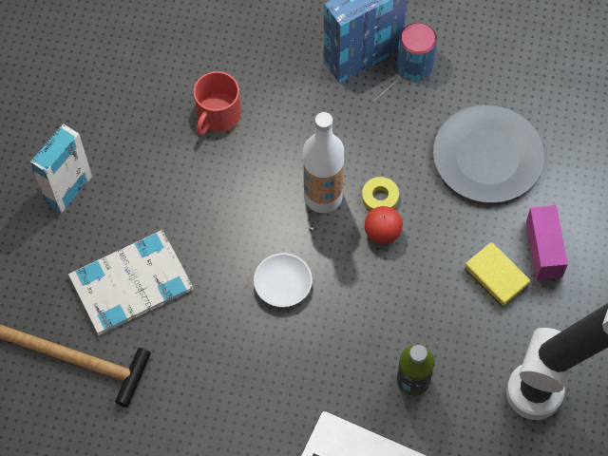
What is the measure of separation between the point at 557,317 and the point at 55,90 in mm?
1106

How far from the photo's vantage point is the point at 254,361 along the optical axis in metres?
2.654

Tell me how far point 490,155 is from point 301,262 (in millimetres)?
445

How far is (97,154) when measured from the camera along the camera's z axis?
2.844 meters

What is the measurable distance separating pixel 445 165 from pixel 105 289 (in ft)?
2.315

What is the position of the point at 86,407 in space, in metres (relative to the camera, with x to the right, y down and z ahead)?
(-0.399, 0.329, 2.618)

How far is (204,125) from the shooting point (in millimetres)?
2842

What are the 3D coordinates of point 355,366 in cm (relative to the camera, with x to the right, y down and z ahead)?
(9.6, 25.7, 264.8)

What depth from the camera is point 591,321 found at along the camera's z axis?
223.8 cm

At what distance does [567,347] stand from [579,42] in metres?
0.863

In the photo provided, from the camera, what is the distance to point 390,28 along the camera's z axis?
2839mm

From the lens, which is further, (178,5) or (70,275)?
(178,5)

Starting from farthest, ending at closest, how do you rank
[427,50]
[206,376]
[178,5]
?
[178,5] > [427,50] > [206,376]

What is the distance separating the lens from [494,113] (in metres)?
2.860

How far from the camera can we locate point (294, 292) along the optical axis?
2.708 m

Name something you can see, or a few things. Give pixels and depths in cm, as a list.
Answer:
- sponge (497, 275): 269.7 cm

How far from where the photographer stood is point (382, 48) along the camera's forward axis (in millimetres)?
2892

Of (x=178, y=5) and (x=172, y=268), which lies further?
(x=178, y=5)
